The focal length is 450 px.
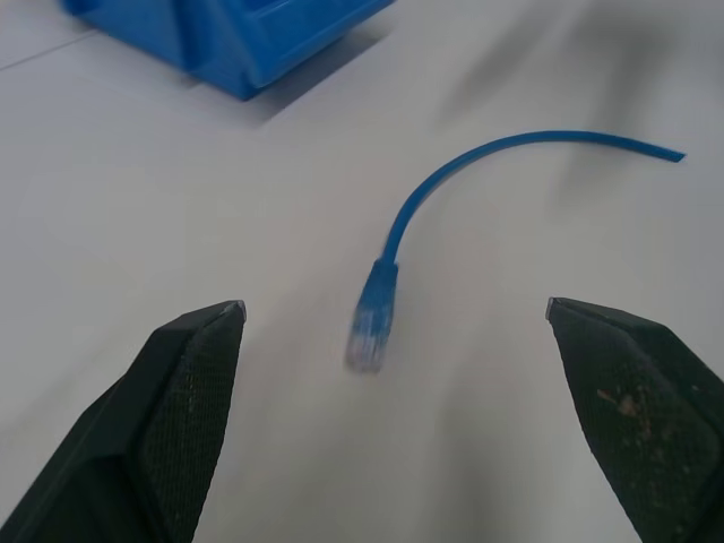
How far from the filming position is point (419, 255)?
17.7 cm

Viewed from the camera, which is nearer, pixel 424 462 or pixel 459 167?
pixel 424 462

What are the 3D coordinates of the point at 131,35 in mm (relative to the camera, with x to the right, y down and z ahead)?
(-120, -125, 230)

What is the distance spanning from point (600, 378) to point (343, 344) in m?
0.087

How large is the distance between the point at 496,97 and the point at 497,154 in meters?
0.057

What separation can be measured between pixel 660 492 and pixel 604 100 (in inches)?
10.59

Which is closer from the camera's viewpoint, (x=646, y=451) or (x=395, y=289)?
(x=646, y=451)

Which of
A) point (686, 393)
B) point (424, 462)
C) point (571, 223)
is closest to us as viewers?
point (686, 393)

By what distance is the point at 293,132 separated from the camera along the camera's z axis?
22.2cm

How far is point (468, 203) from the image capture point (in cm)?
20.0

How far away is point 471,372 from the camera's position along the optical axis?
145 mm

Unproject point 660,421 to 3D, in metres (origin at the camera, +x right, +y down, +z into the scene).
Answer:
(0.044, 0.022, 0.065)

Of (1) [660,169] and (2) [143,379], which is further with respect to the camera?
(1) [660,169]

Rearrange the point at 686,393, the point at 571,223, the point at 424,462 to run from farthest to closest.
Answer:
the point at 571,223 > the point at 424,462 > the point at 686,393

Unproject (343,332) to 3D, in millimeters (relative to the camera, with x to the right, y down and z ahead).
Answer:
(-7, 20, 155)

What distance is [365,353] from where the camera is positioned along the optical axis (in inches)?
5.88

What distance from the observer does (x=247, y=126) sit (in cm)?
22.1

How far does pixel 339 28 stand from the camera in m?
0.224

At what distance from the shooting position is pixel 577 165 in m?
0.226

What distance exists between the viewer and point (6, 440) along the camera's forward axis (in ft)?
0.409

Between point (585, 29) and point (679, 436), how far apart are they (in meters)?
0.351

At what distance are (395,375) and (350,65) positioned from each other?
0.198 m

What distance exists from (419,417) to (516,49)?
268 mm
